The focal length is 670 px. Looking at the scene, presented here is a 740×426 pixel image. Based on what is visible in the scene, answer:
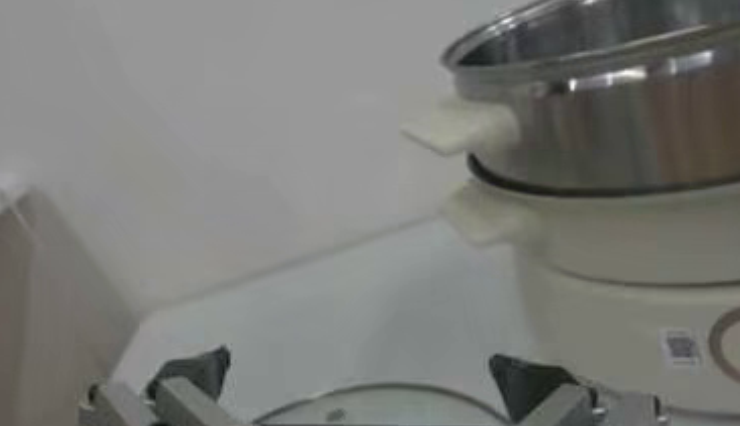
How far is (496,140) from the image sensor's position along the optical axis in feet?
1.217

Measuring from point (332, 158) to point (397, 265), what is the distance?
0.482 feet

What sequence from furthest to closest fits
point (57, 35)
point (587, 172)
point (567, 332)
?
point (57, 35) → point (567, 332) → point (587, 172)

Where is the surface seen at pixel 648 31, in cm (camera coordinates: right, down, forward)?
(21.4, -14.1, 52.1)

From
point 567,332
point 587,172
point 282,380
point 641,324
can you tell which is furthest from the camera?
point 282,380

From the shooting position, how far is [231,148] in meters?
0.739

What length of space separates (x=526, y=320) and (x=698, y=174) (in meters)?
0.237

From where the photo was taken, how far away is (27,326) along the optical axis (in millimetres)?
798

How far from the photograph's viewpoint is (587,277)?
39.2cm

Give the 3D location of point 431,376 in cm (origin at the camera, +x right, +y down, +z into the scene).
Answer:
(4.6, 12.3, 50.8)

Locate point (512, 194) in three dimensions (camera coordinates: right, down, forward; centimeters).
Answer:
(8.3, -1.1, 39.5)

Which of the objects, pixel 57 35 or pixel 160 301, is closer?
pixel 57 35

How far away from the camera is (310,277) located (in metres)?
0.732

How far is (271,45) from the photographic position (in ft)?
2.309

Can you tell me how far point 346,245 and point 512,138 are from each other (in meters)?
0.423

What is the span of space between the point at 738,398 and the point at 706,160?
14.2 cm

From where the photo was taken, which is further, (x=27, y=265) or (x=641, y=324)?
(x=27, y=265)

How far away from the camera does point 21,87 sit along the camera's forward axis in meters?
0.705

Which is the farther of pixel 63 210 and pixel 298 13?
pixel 63 210

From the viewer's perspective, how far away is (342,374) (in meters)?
0.548

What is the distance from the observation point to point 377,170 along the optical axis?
2.479 feet

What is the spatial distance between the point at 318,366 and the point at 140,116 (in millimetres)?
352

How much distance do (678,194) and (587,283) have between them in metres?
0.090
